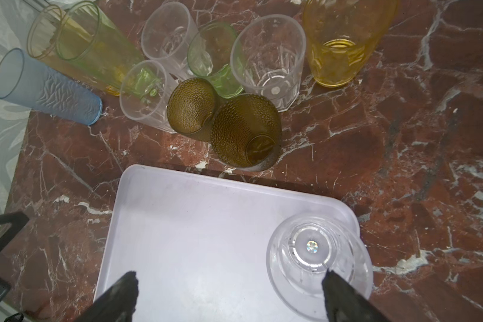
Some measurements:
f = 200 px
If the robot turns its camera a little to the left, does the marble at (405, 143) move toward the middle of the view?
no
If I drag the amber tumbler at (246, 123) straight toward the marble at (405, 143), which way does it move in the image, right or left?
right
